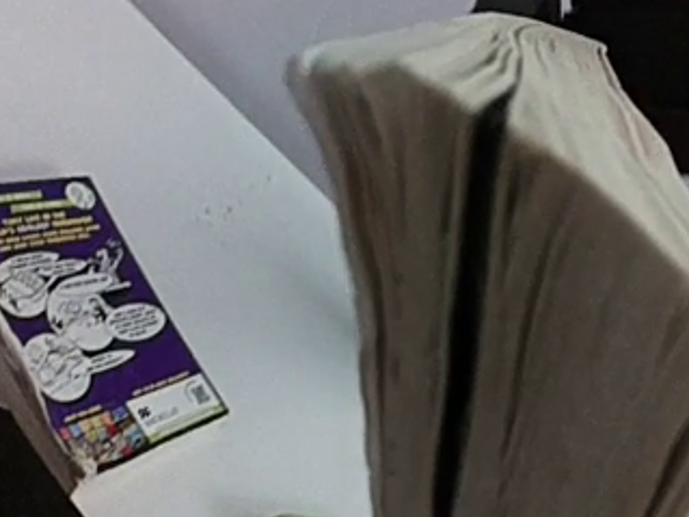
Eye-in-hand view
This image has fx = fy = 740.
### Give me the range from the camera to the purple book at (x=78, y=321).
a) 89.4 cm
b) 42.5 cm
b

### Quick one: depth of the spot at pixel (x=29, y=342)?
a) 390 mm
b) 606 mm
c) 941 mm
a

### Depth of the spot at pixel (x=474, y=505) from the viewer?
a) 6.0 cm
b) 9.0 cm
a

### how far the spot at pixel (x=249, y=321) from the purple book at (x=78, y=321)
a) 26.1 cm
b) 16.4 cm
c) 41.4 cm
b

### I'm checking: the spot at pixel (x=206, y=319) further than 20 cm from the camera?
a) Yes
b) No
a

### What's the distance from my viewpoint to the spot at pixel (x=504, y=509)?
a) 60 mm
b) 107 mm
a

